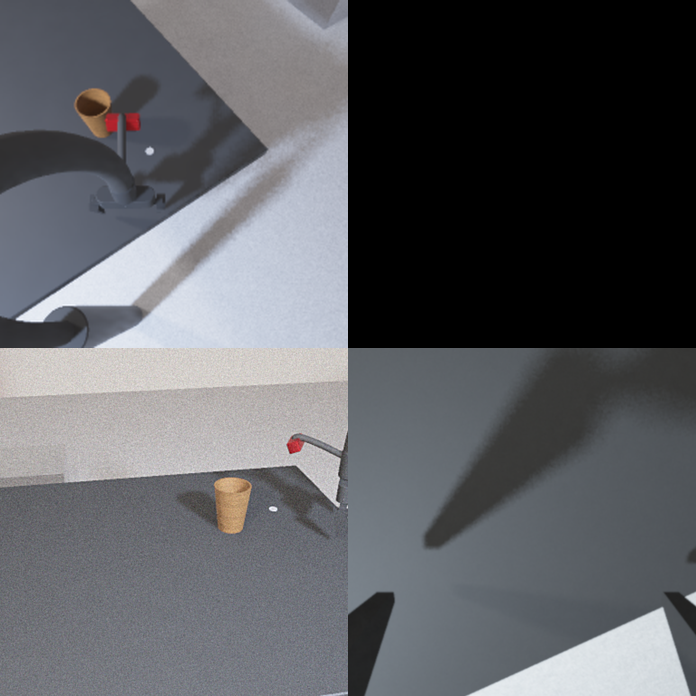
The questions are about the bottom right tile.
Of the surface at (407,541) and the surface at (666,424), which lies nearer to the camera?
the surface at (666,424)
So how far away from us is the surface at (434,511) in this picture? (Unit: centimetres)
around 18.4 cm
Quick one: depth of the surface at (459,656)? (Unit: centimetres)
around 21.8 cm
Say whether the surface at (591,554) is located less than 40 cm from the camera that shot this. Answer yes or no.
yes
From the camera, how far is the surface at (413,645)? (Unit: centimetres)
around 21.6 cm
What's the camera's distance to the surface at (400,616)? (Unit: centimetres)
around 20.9 cm
